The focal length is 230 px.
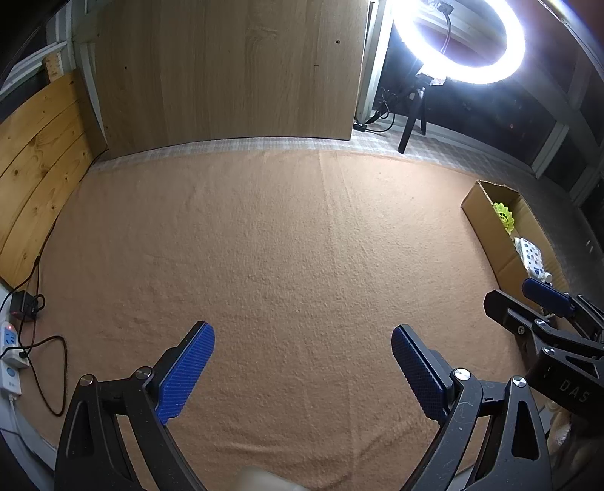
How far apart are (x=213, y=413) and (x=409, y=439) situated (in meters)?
0.195

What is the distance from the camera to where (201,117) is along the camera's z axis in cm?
36.3

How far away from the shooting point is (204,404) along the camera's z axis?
0.173 metres

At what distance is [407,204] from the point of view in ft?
1.107

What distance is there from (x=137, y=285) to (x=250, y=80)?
384 millimetres

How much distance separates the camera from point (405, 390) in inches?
7.58

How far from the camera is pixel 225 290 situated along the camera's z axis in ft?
0.786

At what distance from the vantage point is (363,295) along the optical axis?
24.9cm

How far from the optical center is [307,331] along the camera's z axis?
8.80 inches

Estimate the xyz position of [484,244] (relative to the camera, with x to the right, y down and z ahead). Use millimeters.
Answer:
(303, -21, 301)

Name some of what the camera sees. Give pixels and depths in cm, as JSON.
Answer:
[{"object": "peach blanket", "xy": [286, 246], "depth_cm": 27.6}]

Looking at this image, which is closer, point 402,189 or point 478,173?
point 402,189

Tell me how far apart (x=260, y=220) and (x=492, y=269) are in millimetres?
368

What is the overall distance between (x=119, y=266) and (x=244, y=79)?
0.372 meters

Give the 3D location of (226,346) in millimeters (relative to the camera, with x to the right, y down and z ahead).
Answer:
(-75, 87, 208)

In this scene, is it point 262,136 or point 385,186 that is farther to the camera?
point 262,136

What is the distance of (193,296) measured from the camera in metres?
0.231

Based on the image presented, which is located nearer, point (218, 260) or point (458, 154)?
point (218, 260)
